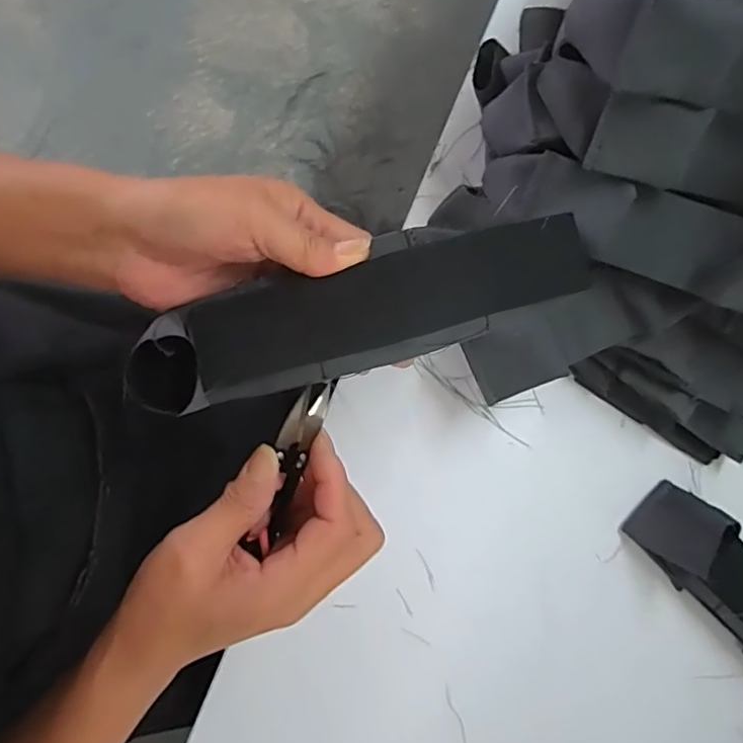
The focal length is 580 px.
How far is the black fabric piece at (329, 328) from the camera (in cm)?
25.4
